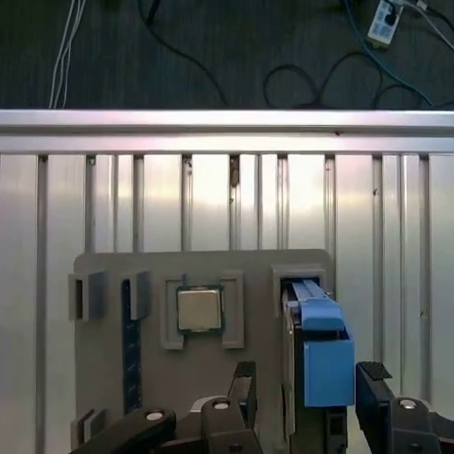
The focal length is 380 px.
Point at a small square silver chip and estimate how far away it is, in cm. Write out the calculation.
Pixel: (200, 305)
Opposite edges: (199, 288), (199, 331)
Span in the image = 331 - 288 = 43 px
Physical span ≈ 3.3 cm
Distance = focal length × physical span / span in the image = 380 × 3.3 / 43 = 29.2 cm
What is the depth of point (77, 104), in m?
1.16
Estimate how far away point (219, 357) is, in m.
0.30
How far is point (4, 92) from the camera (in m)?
1.16
